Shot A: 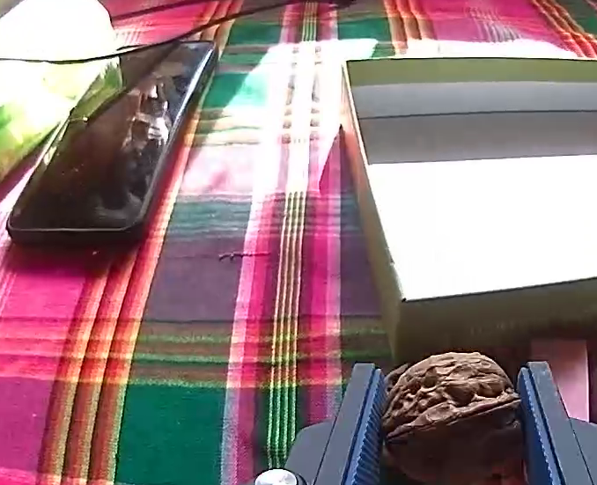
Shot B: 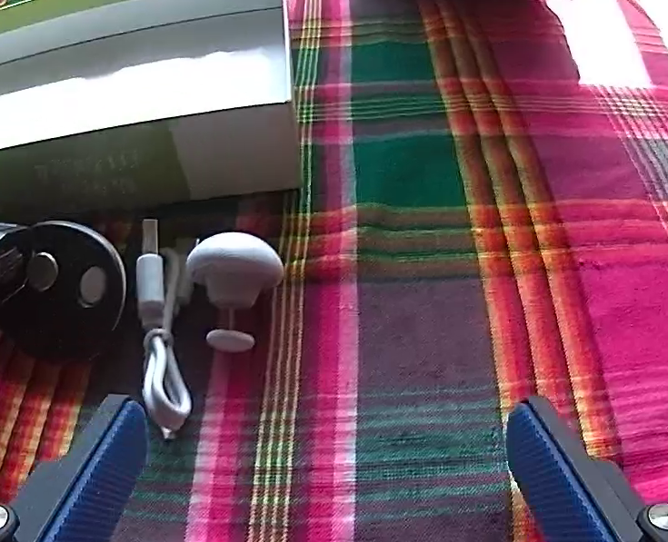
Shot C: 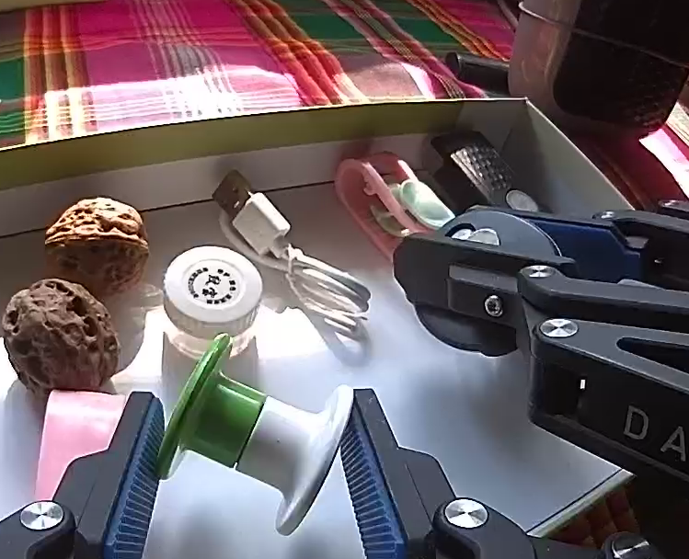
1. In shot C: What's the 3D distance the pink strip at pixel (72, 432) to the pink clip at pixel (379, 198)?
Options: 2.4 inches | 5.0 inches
5.0 inches
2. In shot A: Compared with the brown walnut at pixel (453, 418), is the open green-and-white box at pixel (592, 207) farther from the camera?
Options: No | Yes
Yes
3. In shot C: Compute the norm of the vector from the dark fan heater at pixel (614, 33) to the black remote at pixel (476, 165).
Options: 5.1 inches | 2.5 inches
5.1 inches
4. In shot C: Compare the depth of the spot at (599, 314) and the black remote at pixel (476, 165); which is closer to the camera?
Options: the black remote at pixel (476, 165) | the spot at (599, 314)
the spot at (599, 314)
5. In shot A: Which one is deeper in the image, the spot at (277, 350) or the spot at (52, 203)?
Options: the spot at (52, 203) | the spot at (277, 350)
the spot at (52, 203)
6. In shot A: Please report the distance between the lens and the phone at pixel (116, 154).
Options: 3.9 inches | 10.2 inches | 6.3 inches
10.2 inches
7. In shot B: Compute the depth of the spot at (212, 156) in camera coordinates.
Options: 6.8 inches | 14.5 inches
6.8 inches
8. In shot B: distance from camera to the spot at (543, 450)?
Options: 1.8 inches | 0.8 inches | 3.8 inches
3.8 inches
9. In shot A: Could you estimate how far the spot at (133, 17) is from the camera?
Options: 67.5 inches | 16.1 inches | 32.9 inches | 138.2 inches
16.1 inches
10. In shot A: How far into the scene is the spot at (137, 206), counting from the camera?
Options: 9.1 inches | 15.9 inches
9.1 inches
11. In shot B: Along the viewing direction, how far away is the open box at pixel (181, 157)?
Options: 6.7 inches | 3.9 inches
6.7 inches
